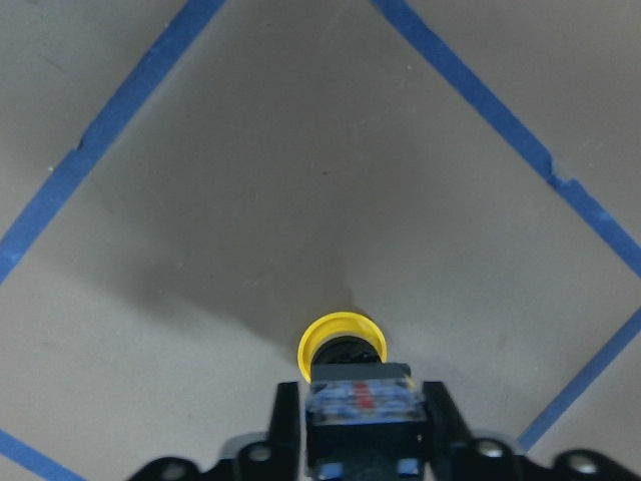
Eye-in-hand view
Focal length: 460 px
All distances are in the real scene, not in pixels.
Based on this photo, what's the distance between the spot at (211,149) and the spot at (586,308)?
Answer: Roughly 19.1 centimeters.
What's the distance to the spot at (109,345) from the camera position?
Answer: Roughly 20.0 centimeters.
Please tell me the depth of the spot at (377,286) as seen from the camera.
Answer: Roughly 21.0 centimeters.
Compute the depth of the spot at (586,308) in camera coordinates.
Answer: Roughly 22.6 centimeters.
